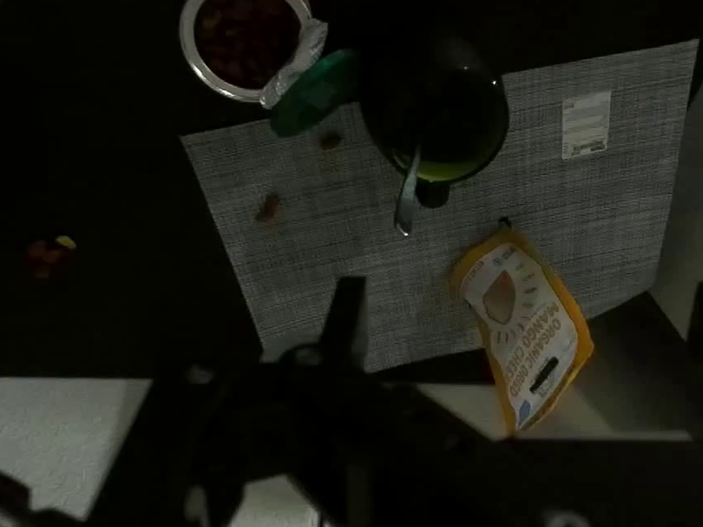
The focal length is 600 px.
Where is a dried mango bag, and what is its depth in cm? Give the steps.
Location: (528, 332)
Endpoints: (492, 235), (556, 403)
Size in the image = sqrt((556 - 492)^2 + (403 - 235)^2) = 180 px
Actual size: about 17.2 cm
Depth = focal length * actual size / size in the image = 600 * 17.2 / 180 = 57.3 cm
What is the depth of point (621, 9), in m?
0.486
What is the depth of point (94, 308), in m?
0.572
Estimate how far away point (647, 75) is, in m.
0.527
